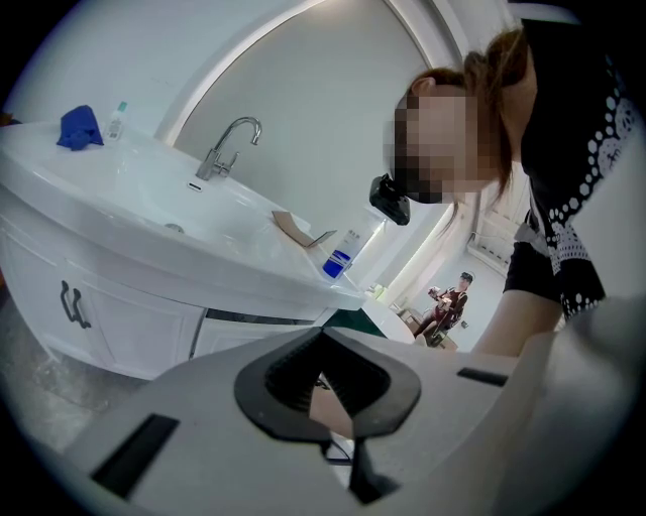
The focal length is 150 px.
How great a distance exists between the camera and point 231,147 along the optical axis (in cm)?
57.0

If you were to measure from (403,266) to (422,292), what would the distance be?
1.27 meters

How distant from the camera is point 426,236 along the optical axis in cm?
198.8

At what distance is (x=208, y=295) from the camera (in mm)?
234

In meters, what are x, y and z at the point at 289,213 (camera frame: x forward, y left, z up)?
(0.681, 0.145, 0.196)

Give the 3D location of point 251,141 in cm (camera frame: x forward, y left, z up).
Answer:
(36.8, 20.4, 34.0)

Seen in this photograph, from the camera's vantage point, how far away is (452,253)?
2.57 meters

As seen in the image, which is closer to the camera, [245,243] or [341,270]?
[341,270]

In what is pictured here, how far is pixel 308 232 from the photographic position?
743 mm

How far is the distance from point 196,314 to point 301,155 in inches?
33.35

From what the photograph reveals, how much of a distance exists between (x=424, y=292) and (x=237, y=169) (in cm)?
355.7

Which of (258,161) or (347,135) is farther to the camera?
(347,135)

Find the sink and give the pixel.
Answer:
(151,207)

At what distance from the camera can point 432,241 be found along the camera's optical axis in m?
2.01

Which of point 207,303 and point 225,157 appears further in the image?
point 225,157

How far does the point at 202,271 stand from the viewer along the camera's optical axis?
0.17 metres

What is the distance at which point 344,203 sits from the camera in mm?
1062

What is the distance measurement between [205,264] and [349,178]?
1.02 meters
